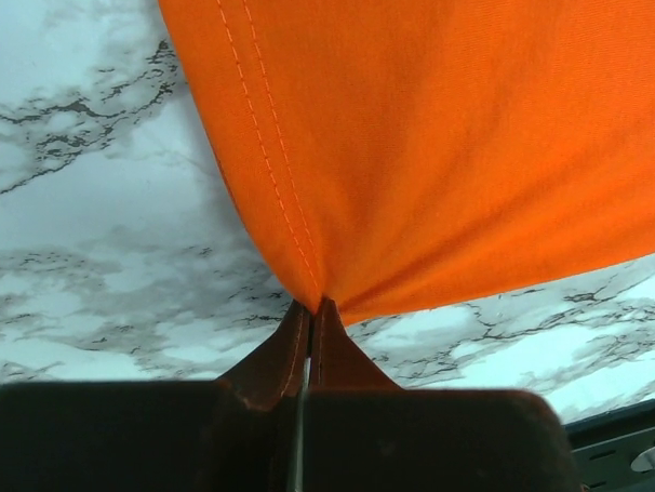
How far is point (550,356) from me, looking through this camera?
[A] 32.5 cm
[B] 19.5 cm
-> B
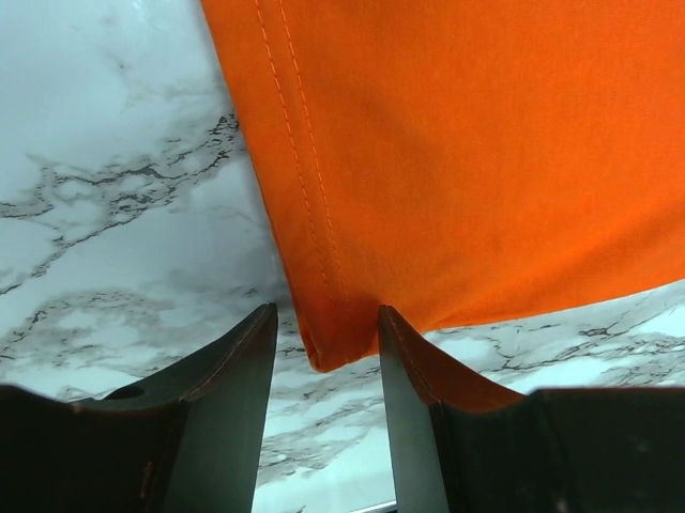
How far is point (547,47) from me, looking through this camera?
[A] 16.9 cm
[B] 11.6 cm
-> B
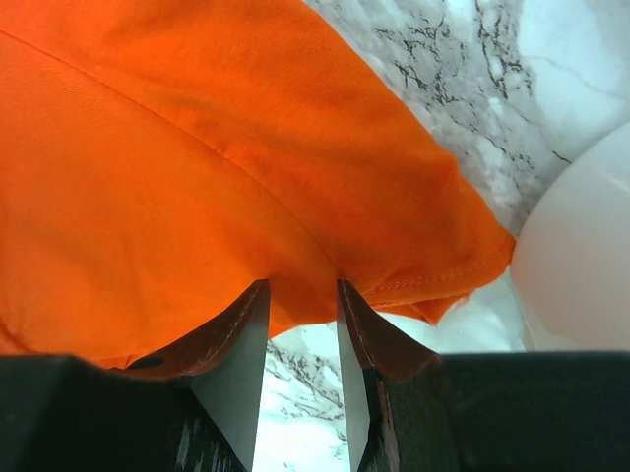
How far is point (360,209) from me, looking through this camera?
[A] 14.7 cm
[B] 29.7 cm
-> A
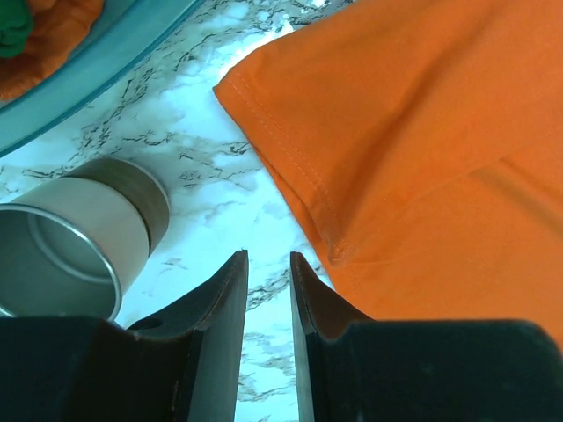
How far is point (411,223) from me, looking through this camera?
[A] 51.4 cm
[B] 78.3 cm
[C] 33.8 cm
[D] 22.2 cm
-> D
